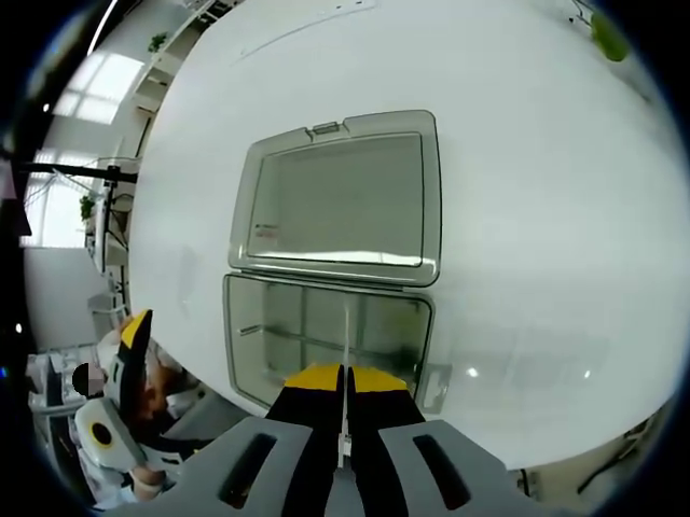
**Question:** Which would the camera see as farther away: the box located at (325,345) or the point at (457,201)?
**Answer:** box located at (325,345)

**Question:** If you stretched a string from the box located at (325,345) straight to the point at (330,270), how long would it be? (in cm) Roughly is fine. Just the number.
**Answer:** 8

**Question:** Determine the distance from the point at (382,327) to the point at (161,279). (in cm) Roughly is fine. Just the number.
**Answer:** 40

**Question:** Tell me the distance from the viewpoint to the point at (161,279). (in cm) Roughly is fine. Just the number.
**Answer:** 32

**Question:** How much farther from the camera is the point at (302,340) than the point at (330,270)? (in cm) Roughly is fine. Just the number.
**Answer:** 5

